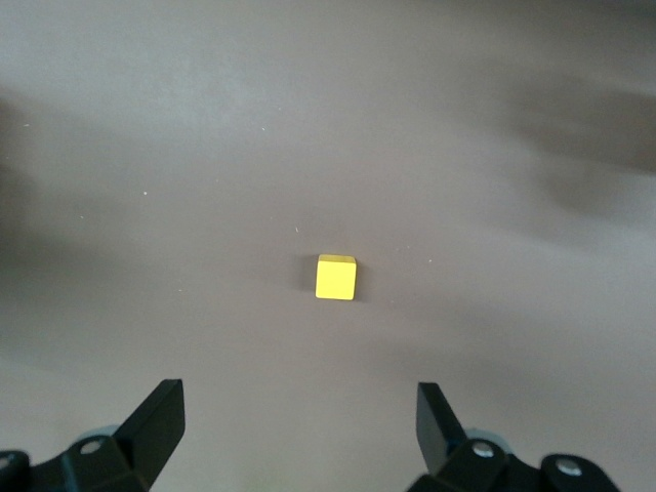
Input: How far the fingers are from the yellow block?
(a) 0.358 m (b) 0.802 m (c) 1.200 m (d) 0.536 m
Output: a
